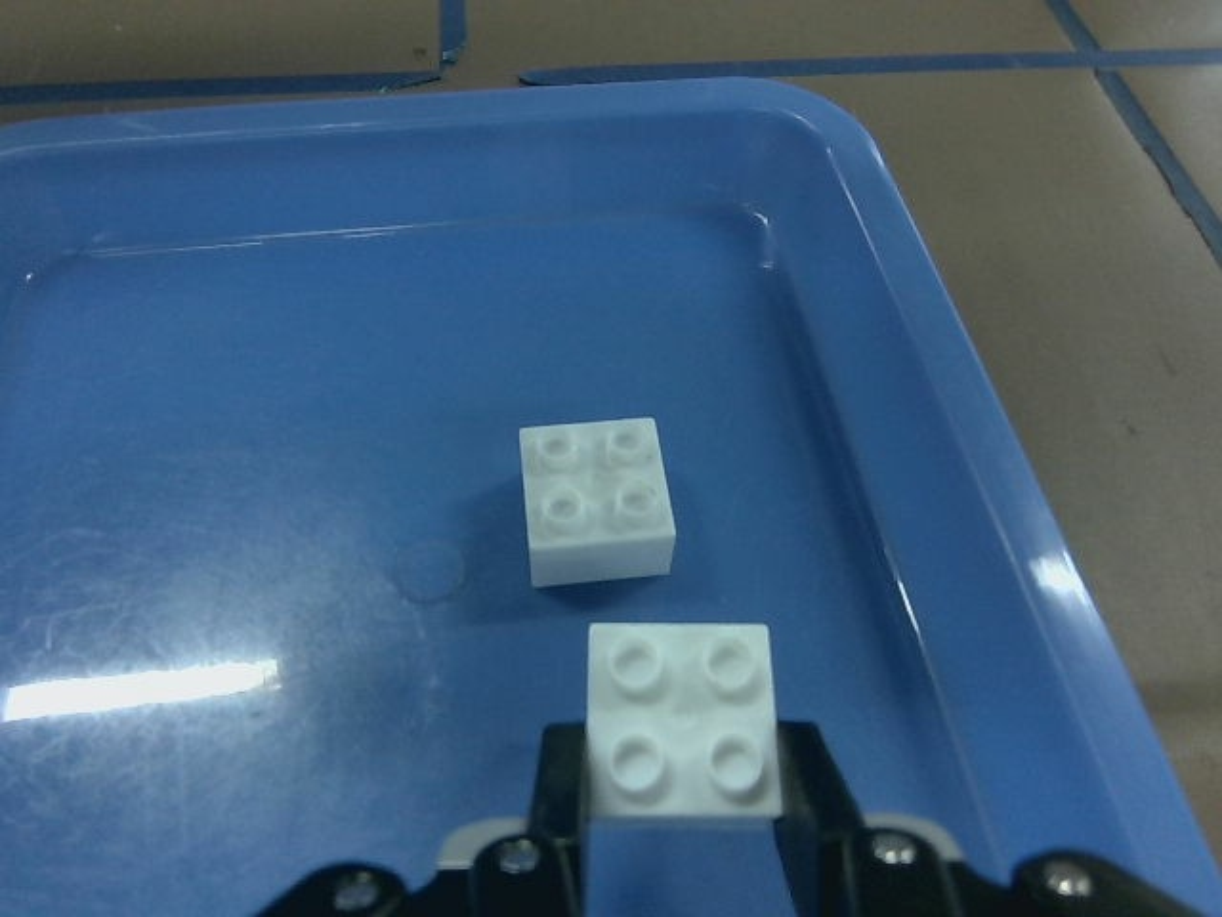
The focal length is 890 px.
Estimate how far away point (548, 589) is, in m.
0.205
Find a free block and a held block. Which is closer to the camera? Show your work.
Free block: pixel (596, 501), depth ≈ 19.5 cm
Held block: pixel (682, 717), depth ≈ 14.6 cm
Comparison: 14.6 < 19.5
Answer: held block
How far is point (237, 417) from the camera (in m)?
0.228
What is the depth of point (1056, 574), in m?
0.176
